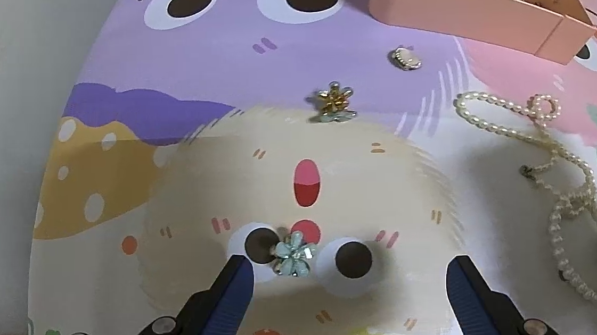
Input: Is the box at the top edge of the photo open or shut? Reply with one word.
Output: Open
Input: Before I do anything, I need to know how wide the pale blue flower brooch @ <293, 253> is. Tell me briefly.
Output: I'd say 0.019 m.
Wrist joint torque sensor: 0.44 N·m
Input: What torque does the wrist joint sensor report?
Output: 0.44 N·m
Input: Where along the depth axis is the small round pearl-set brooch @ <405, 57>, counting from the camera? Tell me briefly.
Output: Its depth is about 0.199 m.
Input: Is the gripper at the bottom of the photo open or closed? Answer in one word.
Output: Open
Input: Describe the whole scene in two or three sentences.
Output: Several pieces of jewellery lie on a surface printed with colourful cartoon characters, including a pale blue flower piece, a gold flower piece, a small round piece and a strand of pearl-like beads. A pink box is partly visible at the top. Two dark gripper fingers reach in from the bottom edge.
